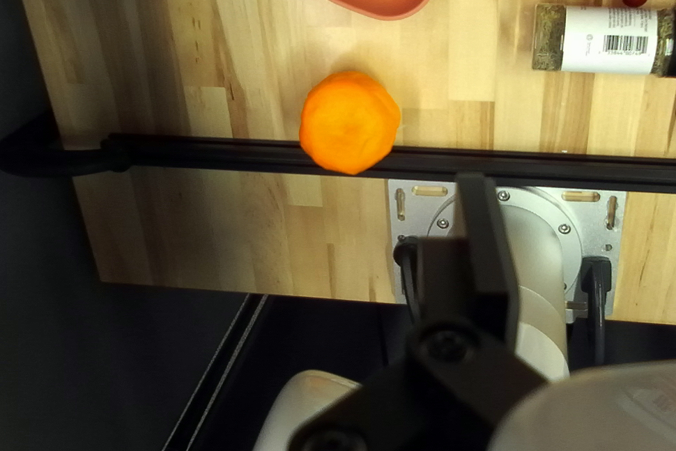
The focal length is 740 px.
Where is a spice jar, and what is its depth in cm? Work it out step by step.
Location: (592, 40)
Endpoints: (617, 73), (620, 8)
Apparent size = √((620 - 617)² + (73 - 8)²) = 65 px
Actual size ≈ 4.1 cm
Depth = focal length · actual size / apparent size = 740 · 4.1 / 65 = 46.7 cm
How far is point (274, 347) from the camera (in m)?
1.05
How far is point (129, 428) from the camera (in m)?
0.81
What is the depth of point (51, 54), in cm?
59.6
